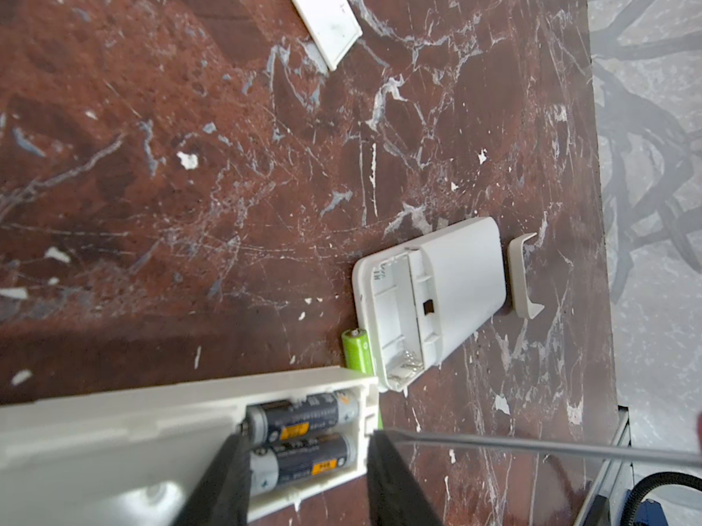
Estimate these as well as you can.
- In the left-right direction, how far is the smaller white remote at (x=430, y=297) from the fingers? [millimeters]
- right 59 mm
- In the left-right direction, how far is the lime-green battery at (x=357, y=355) from the fingers? [millimeters]
- right 23 mm
- Depth to the smaller white remote at (x=430, y=297), please. [millimeters]
- 178 mm
